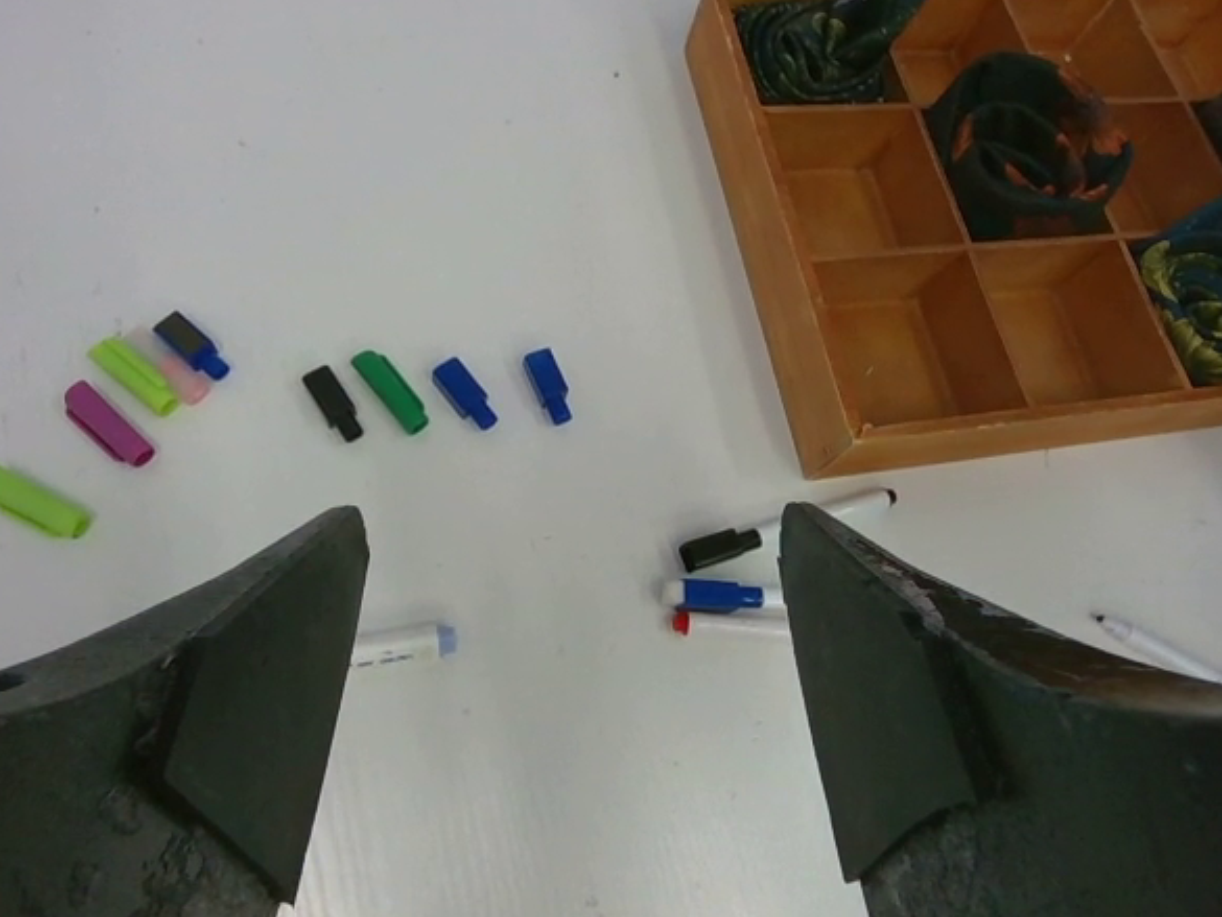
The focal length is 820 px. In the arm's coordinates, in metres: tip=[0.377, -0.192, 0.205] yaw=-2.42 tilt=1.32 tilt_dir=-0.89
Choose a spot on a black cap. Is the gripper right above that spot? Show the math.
Black cap: pixel (322, 383)
Going straight down, the gripper lands at: (506, 672)
Gap right in the picture ≈ -0.081 m
Gap up in the picture ≈ 0.114 m
Picture right, in the arm's axes = (cos(yaw), sin(yaw)) = (cos(-2.42), sin(-2.42)) = (-0.751, -0.661)
Picture up, in the arm's axes = (-sin(yaw), cos(yaw)) = (0.661, -0.751)
Move = gap right × picture right + gap up × picture up = -0.081 × (-0.751, -0.661) + 0.114 × (0.661, -0.751) = (0.136, -0.032) m
Target = tip + move = (0.377, -0.192) + (0.136, -0.032) = (0.513, -0.224) m
Length of the move = √(0.136² + (-0.032)²) = 0.140 m
Lined up (within 0.02 m)? 0.140 ≥ 0.02, so no
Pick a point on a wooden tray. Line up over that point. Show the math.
Wooden tray: pixel (926, 345)
Going straight down, the gripper lands at: (506, 672)
Gap right in the picture ≈ 0.203 m
Gap up in the picture ≈ 0.157 m
Picture right, in the arm's axes = (cos(yaw), sin(yaw)) = (cos(-2.42), sin(-2.42)) = (-0.751, -0.661)
Picture up, in the arm's axes = (-sin(yaw), cos(yaw)) = (0.661, -0.751)
Move = gap right × picture right + gap up × picture up = 0.203 × (-0.751, -0.661) + 0.157 × (0.661, -0.751) = (-0.049, -0.252) m
Target = tip + move = (0.377, -0.192) + (-0.049, -0.252) = (0.328, -0.444) m
Length of the move = √((-0.049)² + (-0.252)²) = 0.257 m
Lined up already (within 0.02 m)? 0.257 ≥ 0.02, so no
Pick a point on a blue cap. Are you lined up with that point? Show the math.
Blue cap: pixel (456, 383)
Going straight down, the gripper lands at: (506, 672)
Gap right in the picture ≈ -0.026 m
Gap up in the picture ≈ 0.117 m
Picture right, in the arm's axes = (cos(yaw), sin(yaw)) = (cos(-2.42), sin(-2.42)) = (-0.751, -0.661)
Picture up, in the arm's axes = (-sin(yaw), cos(yaw)) = (0.661, -0.751)
Move = gap right × picture right + gap up × picture up = -0.026 × (-0.751, -0.661) + 0.117 × (0.661, -0.751) = (0.097, -0.071) m
Target = tip + move = (0.377, -0.192) + (0.097, -0.071) = (0.474, -0.263) m
Length of the move = √(0.097² + (-0.071)²) = 0.120 m
Lined up (within 0.02 m)? 0.120 ≥ 0.02, so no
